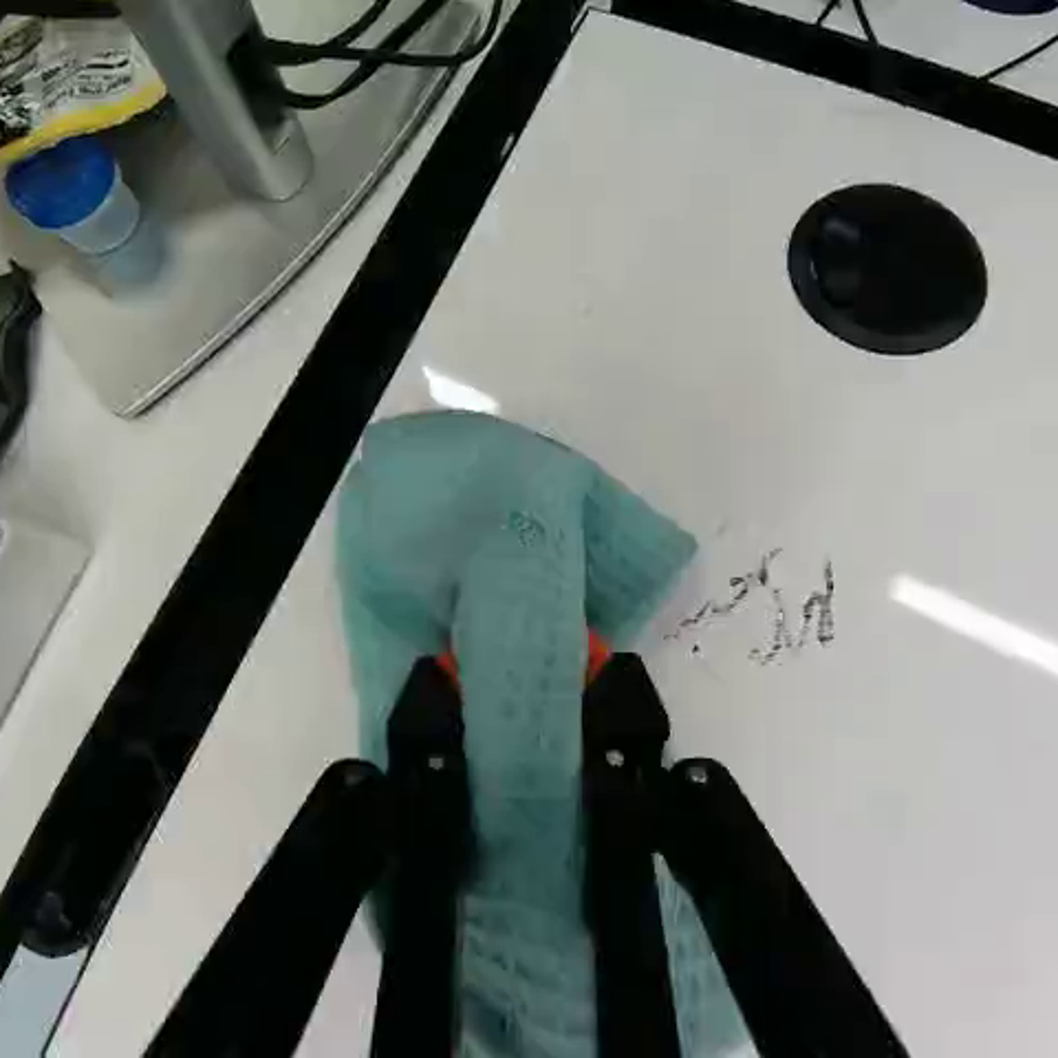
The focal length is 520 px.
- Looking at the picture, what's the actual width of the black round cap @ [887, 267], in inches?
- Roughly 3.6 in.
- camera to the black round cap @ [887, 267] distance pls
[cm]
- The depth is 23.5 cm.
